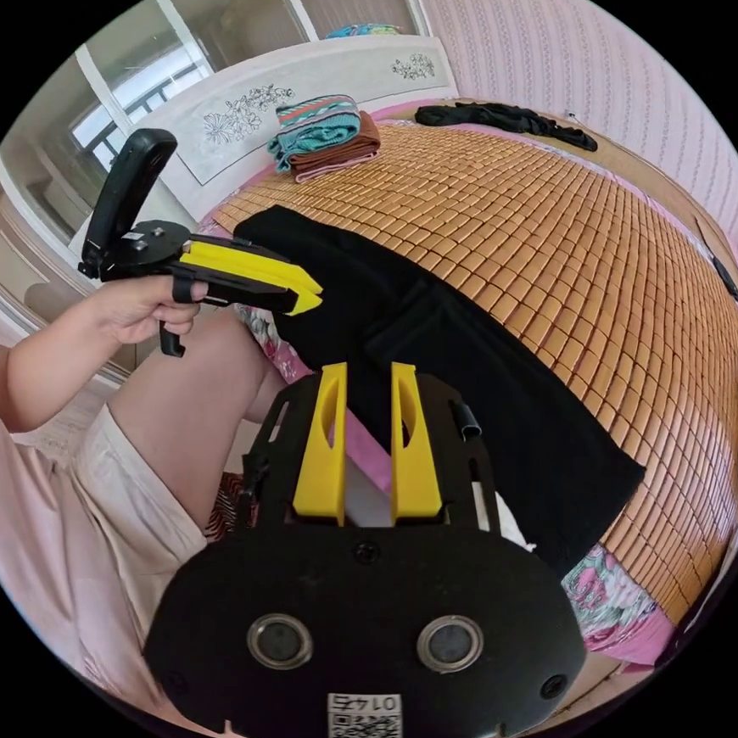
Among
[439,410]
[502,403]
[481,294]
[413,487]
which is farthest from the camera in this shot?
[481,294]

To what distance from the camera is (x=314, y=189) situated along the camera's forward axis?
0.486m

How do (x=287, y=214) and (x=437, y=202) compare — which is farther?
(x=287, y=214)

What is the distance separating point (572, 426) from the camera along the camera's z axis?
178mm

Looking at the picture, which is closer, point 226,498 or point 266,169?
point 226,498

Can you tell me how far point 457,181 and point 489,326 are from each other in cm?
35.8

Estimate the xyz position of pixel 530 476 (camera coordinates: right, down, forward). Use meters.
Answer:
(0.147, 0.098, 0.175)

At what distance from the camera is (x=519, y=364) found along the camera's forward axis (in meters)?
0.217

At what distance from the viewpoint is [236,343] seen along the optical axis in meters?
0.321

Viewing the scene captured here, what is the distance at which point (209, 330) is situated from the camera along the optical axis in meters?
0.306

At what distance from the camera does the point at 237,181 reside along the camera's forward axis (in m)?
0.695

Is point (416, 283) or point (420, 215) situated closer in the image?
point (416, 283)

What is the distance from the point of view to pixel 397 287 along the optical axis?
28.8 centimetres

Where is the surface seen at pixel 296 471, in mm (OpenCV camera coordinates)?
(-22, 31, 67)

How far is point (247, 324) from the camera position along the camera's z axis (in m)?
0.367

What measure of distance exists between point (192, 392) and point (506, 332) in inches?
14.84

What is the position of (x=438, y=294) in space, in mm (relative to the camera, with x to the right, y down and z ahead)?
(83, -87, 267)

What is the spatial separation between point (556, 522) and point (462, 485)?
0.654ft

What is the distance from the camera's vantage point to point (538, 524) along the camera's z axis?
15.6 centimetres

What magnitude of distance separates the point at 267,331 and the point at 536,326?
14.29 inches

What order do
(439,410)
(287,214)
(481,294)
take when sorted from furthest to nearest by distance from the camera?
(287,214) > (481,294) > (439,410)

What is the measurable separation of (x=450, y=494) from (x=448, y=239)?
1.133ft

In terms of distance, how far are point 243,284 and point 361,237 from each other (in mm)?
254
